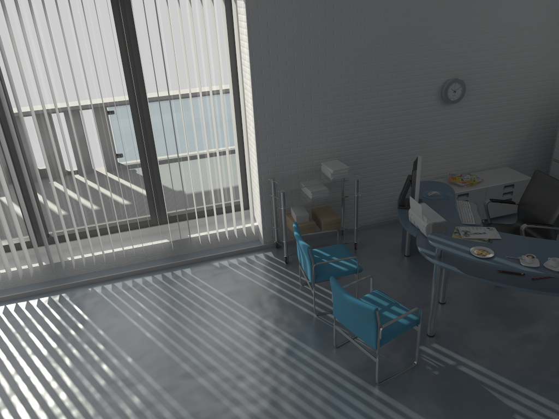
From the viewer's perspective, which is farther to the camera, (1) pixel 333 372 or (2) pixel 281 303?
(2) pixel 281 303

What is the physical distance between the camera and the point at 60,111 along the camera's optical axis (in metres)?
4.80

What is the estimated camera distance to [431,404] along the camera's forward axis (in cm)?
336

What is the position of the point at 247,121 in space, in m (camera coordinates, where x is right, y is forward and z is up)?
(-0.35, 5.17, 0.94)

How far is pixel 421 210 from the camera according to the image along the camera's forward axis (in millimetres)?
3880

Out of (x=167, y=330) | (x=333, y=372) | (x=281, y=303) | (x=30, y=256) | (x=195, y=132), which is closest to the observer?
(x=333, y=372)

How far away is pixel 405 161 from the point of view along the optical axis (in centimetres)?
557

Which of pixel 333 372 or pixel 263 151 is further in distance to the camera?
pixel 263 151

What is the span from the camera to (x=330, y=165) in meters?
5.01

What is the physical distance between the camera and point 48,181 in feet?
16.5

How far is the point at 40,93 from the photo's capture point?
14.0ft

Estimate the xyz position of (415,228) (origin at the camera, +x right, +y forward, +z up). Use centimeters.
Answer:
(115, 409, -16)

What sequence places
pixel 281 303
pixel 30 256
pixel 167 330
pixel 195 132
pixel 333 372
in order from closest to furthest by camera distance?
pixel 333 372, pixel 167 330, pixel 281 303, pixel 195 132, pixel 30 256

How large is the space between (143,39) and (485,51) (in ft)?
11.9

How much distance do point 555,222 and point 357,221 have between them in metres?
1.83

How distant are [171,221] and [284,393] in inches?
106

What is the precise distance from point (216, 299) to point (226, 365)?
2.98ft

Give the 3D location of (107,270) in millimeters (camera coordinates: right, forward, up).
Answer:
(-1839, 5184, -652)

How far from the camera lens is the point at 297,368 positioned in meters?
3.74

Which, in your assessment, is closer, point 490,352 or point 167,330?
point 490,352

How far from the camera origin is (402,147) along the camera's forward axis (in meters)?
5.49

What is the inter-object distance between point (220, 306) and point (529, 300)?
110 inches

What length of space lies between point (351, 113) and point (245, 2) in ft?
5.10
